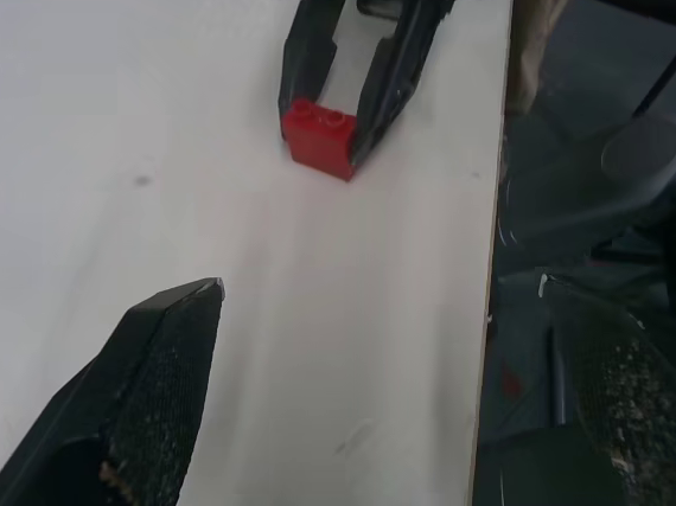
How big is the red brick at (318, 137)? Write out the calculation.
Actual size ~ 3.5 cm
Opposite edges: (281, 125), (351, 148)
Size in the image = sqrt((351 - 281)**2 + (148 - 125)**2) = 74 px
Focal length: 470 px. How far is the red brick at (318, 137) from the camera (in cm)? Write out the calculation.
Depth = focal length * actual size / size in the image = 470 * 3.5 / 74 = 22.2 cm
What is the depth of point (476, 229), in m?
0.22
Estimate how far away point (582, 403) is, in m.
0.09
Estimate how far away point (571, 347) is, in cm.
8.9
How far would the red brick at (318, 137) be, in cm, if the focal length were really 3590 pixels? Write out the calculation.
Depth = focal length * actual size / size in the image = 3590 * 3.5 / 74 = 169.8 cm
